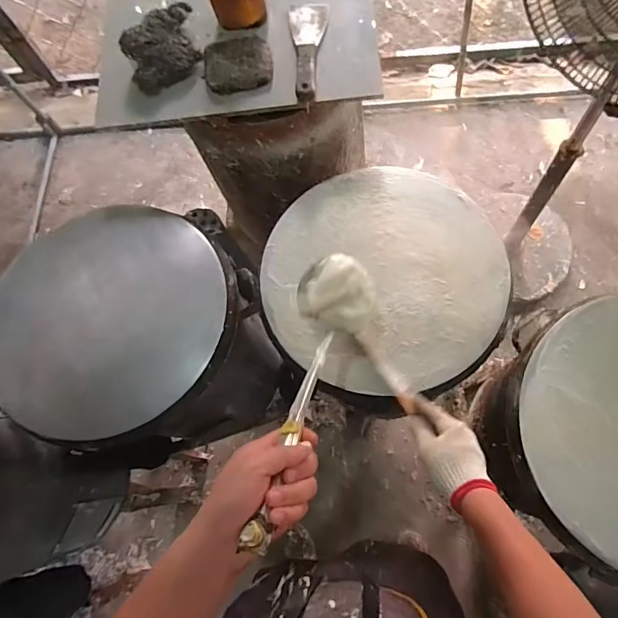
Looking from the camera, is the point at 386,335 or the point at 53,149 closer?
the point at 386,335

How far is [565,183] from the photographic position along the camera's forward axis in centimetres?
162.7

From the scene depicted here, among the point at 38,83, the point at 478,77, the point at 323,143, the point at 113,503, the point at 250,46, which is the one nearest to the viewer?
the point at 250,46

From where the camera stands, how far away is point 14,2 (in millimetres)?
2054

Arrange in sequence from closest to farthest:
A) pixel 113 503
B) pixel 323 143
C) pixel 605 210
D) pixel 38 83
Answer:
pixel 323 143
pixel 113 503
pixel 605 210
pixel 38 83

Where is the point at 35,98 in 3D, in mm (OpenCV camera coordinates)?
(-1291, -1011, 2295)

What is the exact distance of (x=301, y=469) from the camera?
37.0 cm

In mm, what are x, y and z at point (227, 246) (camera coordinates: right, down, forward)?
(-178, -142, 1035)

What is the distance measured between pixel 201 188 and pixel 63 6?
1.16m

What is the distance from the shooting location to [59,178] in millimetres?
1950

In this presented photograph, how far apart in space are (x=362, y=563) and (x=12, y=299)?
70.9 centimetres

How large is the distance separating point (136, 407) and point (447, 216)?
1.869 ft

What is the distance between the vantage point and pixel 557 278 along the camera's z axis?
1461 millimetres

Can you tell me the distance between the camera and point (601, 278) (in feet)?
4.82

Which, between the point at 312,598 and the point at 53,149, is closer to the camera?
the point at 312,598

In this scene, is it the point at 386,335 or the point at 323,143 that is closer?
the point at 386,335

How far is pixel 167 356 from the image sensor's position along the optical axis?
0.71 metres

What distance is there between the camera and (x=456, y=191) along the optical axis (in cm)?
75.4

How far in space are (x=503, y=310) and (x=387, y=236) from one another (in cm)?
21.8

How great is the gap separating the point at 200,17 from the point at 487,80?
146.6cm

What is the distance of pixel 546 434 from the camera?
58.6cm

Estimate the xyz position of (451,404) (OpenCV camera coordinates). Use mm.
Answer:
(478, 316, 1417)

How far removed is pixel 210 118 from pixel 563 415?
28.45 inches
